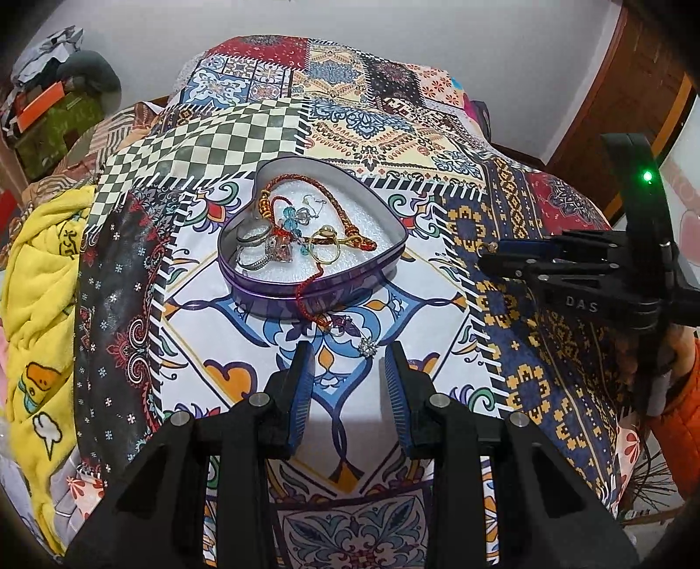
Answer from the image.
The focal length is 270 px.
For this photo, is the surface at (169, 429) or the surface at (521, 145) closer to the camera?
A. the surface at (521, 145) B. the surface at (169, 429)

B

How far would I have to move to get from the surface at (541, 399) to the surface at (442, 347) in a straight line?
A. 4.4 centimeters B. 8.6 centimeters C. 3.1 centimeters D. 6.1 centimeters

B

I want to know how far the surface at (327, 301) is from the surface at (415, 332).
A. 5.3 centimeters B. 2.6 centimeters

A

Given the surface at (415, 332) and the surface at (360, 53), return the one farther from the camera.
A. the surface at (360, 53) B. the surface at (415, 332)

A

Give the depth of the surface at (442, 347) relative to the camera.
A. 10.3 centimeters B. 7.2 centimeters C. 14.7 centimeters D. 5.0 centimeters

C

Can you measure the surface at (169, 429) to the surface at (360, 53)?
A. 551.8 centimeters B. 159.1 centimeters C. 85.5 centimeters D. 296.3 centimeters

C

